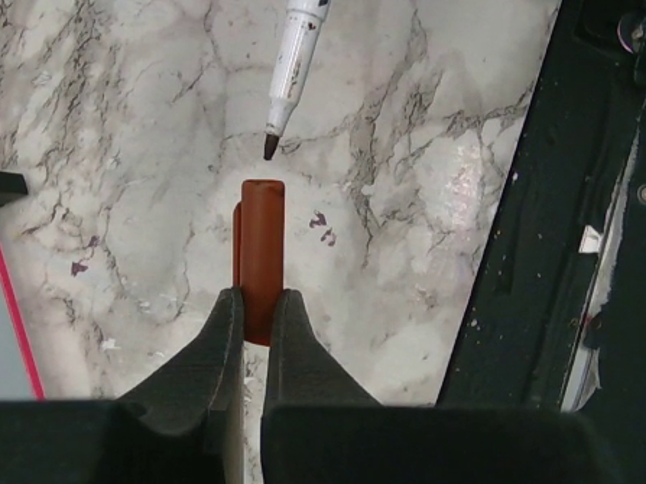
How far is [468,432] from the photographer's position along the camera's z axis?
3.4cm

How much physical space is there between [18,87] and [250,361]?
283mm

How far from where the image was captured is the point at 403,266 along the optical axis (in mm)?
318

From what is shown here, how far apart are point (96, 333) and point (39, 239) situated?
0.204 ft

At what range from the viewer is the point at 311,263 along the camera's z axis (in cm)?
31.5

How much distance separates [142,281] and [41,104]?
12.1cm

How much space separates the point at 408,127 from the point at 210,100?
116 millimetres

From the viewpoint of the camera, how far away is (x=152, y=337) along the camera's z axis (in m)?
0.303

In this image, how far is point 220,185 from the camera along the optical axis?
31.8cm

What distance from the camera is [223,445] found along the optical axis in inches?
2.87

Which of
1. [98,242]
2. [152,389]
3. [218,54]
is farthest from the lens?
[218,54]

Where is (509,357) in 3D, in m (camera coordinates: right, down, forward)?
(0.101, 0.063, 0.314)

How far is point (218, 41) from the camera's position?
1.088ft

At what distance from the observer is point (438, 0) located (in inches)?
13.57

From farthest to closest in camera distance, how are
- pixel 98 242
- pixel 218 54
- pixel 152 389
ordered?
1. pixel 218 54
2. pixel 98 242
3. pixel 152 389

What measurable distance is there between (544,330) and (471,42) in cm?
17.3

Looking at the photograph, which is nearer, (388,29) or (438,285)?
(438,285)

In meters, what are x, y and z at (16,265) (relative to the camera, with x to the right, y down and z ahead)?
(-0.170, 0.013, 0.304)

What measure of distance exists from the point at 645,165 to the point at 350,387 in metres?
0.315

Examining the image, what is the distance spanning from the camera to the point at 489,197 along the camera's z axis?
0.327 meters

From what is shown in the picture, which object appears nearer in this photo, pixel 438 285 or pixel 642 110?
pixel 438 285

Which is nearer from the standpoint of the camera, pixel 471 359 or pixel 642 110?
pixel 471 359

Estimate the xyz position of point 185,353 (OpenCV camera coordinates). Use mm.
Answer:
(-24, 20, 99)
